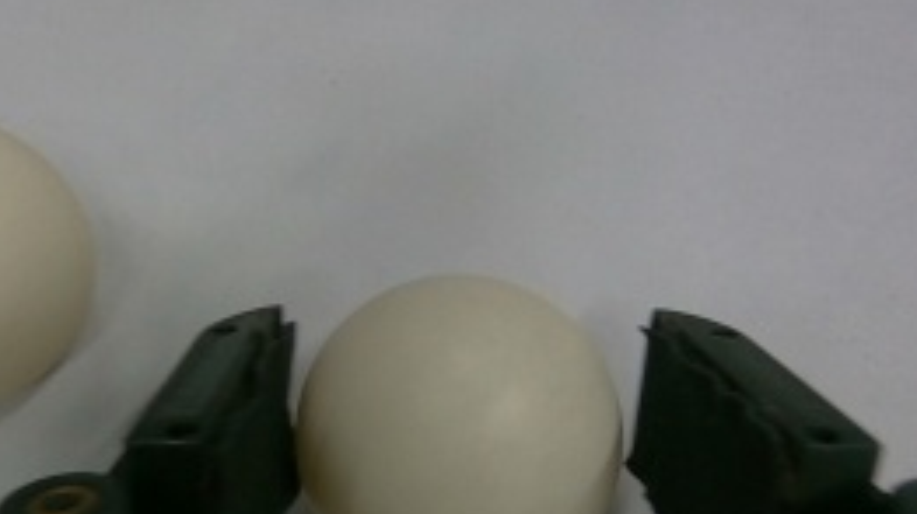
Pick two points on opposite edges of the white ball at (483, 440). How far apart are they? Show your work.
Real size ≈ 3.6 cm
Opposite edges: (299, 440), (621, 440)
Apparent size = 621 − 299 = 322 px
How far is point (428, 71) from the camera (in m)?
0.143
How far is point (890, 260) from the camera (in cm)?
13.1
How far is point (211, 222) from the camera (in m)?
0.129
